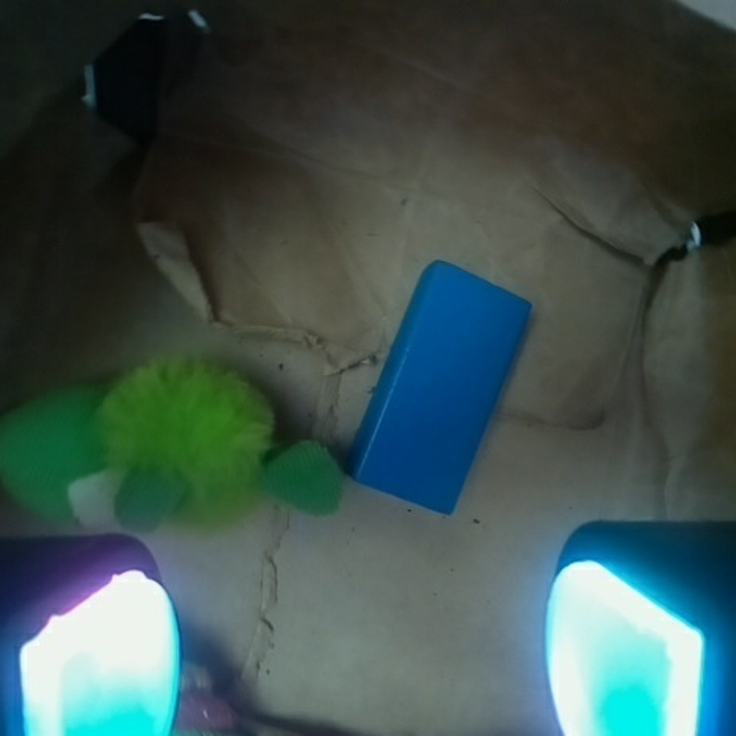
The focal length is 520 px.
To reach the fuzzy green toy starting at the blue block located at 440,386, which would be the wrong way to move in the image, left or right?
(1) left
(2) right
2
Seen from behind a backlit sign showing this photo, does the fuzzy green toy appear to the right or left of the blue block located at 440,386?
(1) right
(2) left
1
